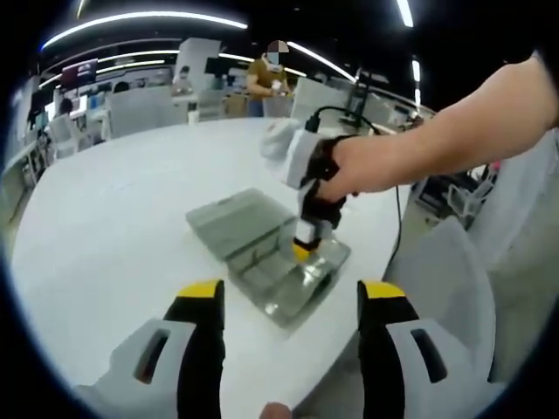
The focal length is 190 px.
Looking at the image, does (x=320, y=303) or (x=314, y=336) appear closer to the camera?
(x=314, y=336)

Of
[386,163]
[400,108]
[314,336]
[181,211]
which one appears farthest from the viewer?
[400,108]

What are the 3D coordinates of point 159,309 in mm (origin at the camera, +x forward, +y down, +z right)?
(174, 145, -174)

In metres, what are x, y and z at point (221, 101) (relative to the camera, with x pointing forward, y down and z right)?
(2.645, -1.695, -1.115)

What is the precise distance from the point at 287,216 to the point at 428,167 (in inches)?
10.04

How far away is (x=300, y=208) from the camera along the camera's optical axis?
212 mm

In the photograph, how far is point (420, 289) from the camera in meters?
0.223

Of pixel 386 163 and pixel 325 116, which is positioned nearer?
pixel 386 163

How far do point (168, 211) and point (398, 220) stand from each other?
605 mm

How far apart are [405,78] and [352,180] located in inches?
204.21

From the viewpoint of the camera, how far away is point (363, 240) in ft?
1.260

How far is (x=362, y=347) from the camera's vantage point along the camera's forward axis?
6.4 cm

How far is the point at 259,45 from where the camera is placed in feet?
11.434

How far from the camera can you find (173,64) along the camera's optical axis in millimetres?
2904

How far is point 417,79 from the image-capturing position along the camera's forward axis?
297.2 centimetres

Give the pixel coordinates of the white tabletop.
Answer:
[105,227]

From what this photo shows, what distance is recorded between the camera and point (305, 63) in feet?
12.250

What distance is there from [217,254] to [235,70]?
176.20 inches
